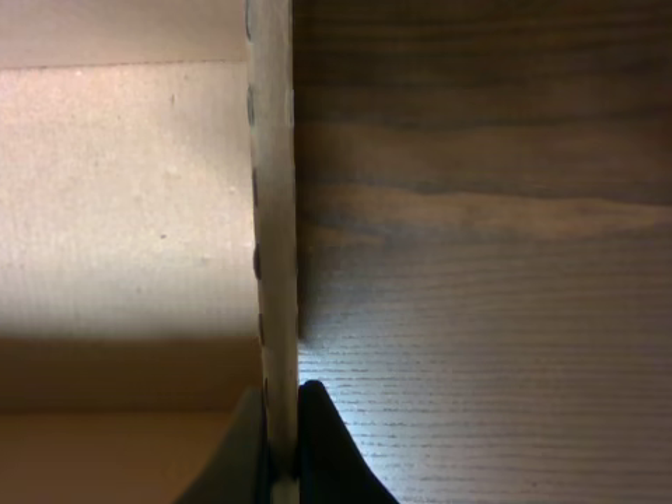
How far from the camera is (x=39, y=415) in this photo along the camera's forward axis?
19.5 cm

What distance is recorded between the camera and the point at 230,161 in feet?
0.601

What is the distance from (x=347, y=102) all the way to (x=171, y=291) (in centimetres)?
11.0

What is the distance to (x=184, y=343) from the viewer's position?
0.195 m

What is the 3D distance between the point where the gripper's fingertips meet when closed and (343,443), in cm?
2.8

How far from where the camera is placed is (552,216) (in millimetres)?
197

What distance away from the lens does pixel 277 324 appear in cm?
7.1

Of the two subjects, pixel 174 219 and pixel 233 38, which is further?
pixel 174 219

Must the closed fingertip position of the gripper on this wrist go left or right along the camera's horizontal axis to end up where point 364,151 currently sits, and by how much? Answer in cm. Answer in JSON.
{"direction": "right", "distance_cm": 2.1}

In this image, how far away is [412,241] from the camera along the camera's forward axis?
0.198 metres

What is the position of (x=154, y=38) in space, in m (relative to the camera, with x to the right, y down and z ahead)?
(-0.066, -0.078, 0.159)

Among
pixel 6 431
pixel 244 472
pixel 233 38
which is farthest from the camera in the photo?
pixel 6 431

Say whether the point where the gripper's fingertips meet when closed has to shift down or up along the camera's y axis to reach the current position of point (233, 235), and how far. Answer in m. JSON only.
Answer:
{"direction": "up", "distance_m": 0.041}

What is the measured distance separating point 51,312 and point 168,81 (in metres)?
0.113

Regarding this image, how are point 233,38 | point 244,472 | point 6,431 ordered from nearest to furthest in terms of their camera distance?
point 244,472 → point 233,38 → point 6,431

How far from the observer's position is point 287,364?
7.3 centimetres

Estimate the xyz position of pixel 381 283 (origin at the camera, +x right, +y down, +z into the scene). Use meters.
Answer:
(0.019, 0.014, 0.200)

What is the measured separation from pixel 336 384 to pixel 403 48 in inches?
5.75

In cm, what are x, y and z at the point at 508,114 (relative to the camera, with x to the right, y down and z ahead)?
(7.0, -5.6, 19.1)

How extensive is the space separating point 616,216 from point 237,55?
6.57 inches

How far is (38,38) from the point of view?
151 mm

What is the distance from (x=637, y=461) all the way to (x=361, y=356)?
0.422ft

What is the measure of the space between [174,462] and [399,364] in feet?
0.333

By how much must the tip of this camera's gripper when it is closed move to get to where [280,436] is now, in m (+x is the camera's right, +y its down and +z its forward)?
(0.001, -0.006, -0.024)

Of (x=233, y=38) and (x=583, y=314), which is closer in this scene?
(x=233, y=38)

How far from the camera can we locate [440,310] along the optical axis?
20.2 centimetres
